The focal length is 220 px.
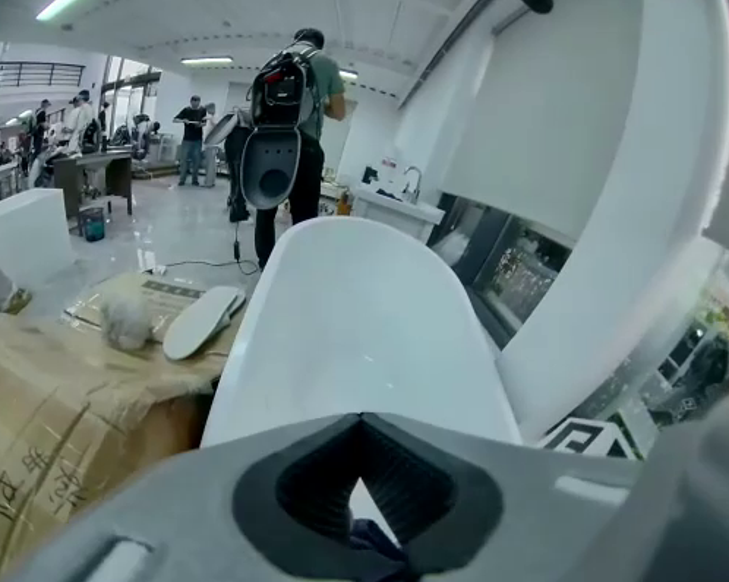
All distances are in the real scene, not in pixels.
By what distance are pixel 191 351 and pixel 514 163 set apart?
4.709 feet

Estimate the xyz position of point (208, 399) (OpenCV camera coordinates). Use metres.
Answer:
(-0.254, 0.173, 0.287)

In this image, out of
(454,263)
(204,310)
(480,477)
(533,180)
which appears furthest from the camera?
(454,263)

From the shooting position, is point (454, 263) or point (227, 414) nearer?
point (227, 414)

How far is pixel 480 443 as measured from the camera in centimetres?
6.6

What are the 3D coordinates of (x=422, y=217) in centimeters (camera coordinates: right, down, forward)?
(32.1, -41.6, 119.2)

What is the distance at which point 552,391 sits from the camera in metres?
0.40

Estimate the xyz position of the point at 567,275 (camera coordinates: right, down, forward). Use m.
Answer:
(0.506, -0.048, 0.440)

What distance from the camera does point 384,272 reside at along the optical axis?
3.191 feet

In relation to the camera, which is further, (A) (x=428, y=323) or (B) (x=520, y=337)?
(A) (x=428, y=323)

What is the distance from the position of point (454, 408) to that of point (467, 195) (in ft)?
4.12

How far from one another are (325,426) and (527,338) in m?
0.64

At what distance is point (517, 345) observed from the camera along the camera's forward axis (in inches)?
21.46

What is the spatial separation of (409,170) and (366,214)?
654 millimetres

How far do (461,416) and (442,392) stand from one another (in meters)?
0.12

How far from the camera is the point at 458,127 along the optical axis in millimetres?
1564

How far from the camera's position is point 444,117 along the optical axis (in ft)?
5.04

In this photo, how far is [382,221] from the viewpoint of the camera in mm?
1221

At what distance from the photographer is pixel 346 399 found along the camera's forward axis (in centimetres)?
81.2

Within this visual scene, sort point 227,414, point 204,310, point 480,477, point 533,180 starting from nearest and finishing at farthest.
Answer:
point 480,477 < point 227,414 < point 204,310 < point 533,180

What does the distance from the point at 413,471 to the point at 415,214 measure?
124.9cm

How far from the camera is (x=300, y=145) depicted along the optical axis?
105.5 cm

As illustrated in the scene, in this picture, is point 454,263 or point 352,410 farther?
point 454,263
